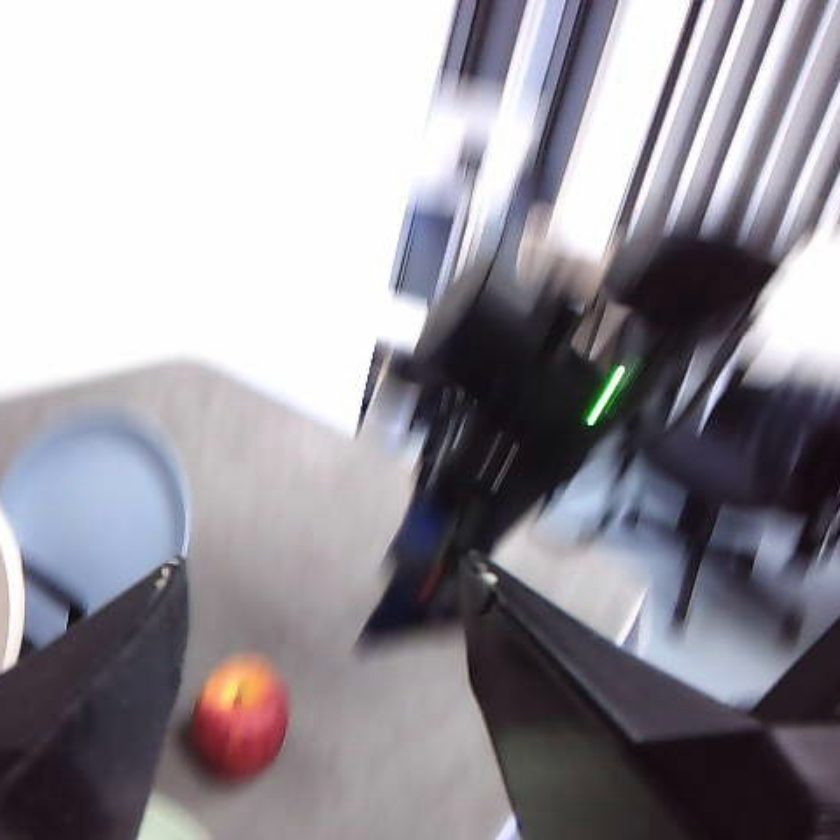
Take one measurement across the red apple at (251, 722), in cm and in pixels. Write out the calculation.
True size ≈ 7.1 cm
Edge pixels: (196, 699), (284, 737)
Size in the image = √((284 - 196)² + (737 - 699)²) = 96 px
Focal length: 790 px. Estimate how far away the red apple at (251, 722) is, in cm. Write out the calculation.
Depth = focal length × true size / size in the image = 790 × 7.1 / 96 = 58.4 cm
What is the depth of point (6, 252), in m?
0.96
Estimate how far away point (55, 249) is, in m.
1.02
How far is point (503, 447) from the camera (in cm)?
39.4
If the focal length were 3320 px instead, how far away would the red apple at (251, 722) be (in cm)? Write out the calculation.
Depth = focal length × true size / size in the image = 3320 × 7.1 / 96 = 245.5 cm
